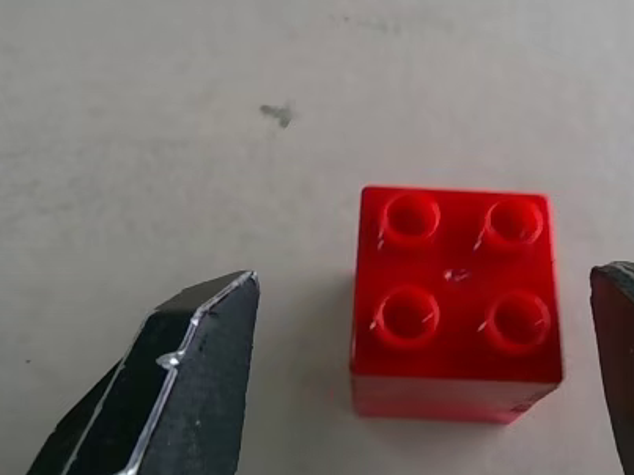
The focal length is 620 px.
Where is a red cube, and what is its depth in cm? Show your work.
Pixel: (457, 299)
Opposite edges: (354, 300), (558, 311)
Size in the image = sqrt((558 - 354)**2 + (311 - 300)**2) = 204 px
Physical size ~ 3.1 cm
Depth = focal length * physical size / size in the image = 620 * 3.1 / 204 = 9.4 cm
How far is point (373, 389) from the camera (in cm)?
9.5
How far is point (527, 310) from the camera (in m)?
0.093
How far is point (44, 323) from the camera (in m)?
0.119
